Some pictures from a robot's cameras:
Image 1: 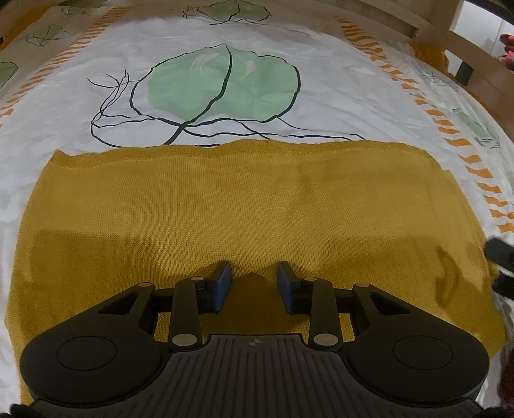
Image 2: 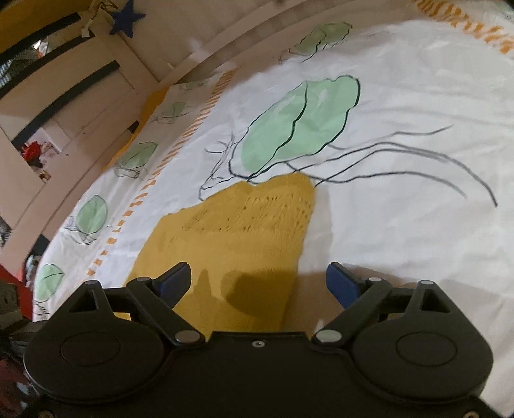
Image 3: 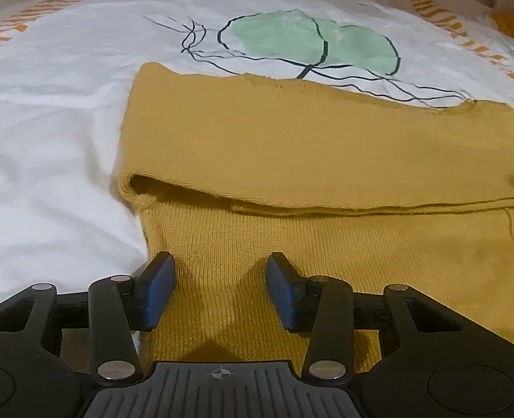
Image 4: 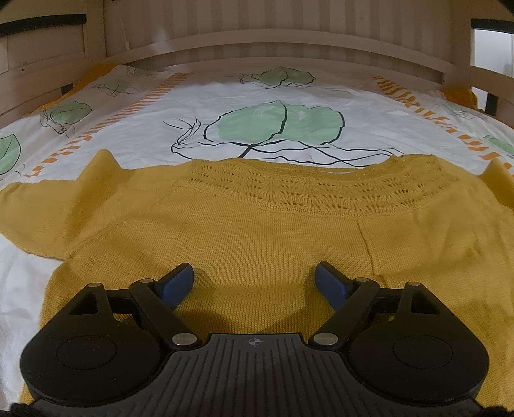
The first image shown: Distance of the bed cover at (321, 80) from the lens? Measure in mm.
303 mm
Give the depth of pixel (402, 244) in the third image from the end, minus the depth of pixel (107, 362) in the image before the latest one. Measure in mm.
58 mm
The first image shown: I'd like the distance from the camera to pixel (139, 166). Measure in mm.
174 mm
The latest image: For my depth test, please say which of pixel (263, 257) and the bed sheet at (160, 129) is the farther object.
the bed sheet at (160, 129)
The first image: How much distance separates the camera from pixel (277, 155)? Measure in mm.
192 mm
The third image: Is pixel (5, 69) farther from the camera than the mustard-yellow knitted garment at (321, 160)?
yep
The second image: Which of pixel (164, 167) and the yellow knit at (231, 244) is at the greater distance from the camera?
pixel (164, 167)
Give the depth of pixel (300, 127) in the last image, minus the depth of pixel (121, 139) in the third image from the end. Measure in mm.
-654 mm
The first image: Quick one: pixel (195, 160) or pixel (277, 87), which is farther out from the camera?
pixel (277, 87)
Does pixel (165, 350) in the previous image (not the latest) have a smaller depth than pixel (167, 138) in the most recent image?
yep
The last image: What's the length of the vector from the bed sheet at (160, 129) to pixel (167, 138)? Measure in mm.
66 mm
